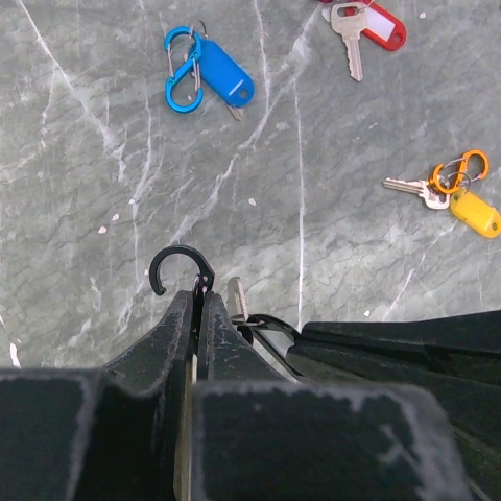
(1) How wide is the blue tag located at (223,75) where the fingers would close on it in metres? Tell me briefly.
Solution: Just about 0.021 meters.
(2) Please estimate the real-world length of the blue tag located at (223,75), taking its longest visible dimension. Report lengths in metres. Tell me briefly.
Solution: Probably 0.039 meters.
(3) Let me know the depth of the blue clip located at (195,51). Report lengths in metres. Tell me briefly.
Solution: About 0.245 meters from the camera.
